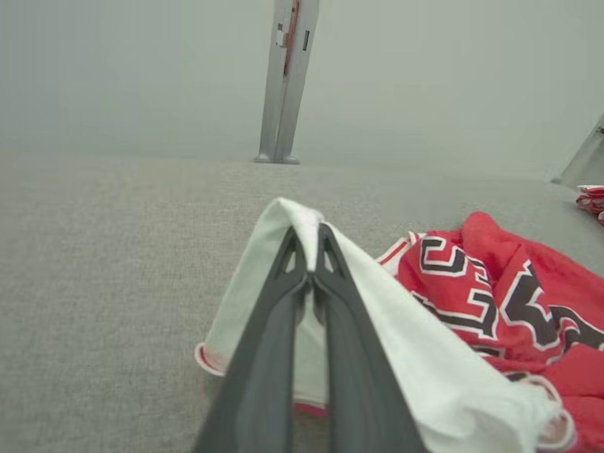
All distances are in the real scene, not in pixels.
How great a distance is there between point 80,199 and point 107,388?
0.18 meters

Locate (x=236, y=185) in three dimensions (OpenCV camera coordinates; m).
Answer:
(-0.072, -0.046, 0.335)

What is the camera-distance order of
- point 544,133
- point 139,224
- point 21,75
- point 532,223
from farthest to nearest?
point 544,133 > point 21,75 > point 532,223 > point 139,224

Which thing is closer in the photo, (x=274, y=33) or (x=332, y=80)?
(x=274, y=33)

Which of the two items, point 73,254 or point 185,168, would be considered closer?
point 73,254

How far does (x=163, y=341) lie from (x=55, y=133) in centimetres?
61.0

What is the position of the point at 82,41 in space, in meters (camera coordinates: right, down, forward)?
(-0.375, -0.316, 0.493)

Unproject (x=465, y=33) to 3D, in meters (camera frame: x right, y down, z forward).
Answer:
(0.355, -0.420, 0.642)

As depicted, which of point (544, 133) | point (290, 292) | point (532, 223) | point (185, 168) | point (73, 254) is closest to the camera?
point (290, 292)

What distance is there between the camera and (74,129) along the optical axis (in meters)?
0.58

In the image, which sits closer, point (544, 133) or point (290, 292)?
point (290, 292)

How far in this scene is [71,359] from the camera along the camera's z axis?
0.17 m

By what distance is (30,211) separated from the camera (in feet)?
0.82

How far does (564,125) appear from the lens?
0.88 meters

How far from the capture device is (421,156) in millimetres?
824

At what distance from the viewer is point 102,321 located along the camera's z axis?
0.610ft

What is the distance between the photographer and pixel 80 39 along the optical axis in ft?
1.61

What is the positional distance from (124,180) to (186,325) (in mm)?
189

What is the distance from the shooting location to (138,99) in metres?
0.57

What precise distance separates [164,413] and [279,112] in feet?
2.00

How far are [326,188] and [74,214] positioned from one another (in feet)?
0.82

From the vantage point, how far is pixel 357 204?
0.35 meters

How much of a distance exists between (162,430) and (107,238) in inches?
5.95
